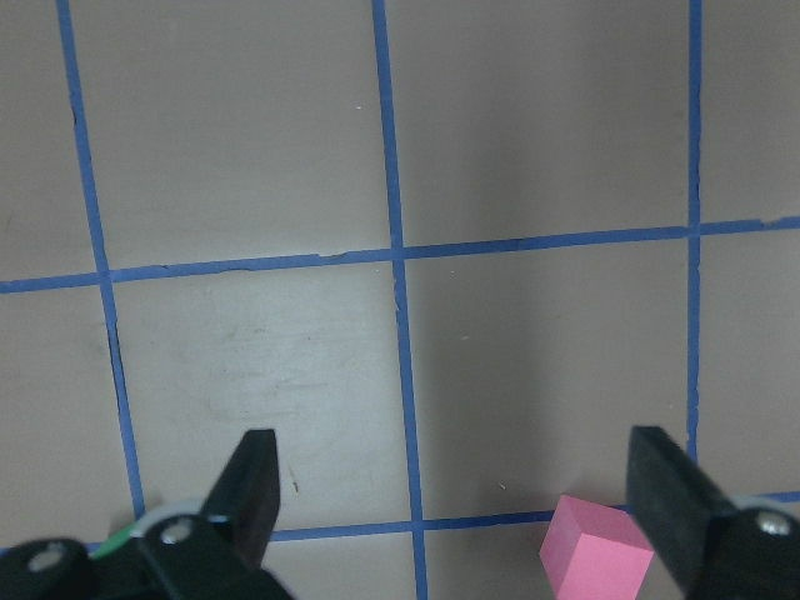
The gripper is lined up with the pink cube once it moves 12.5cm to the right and 21.4cm down.
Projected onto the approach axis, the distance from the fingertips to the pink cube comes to 25.2cm.
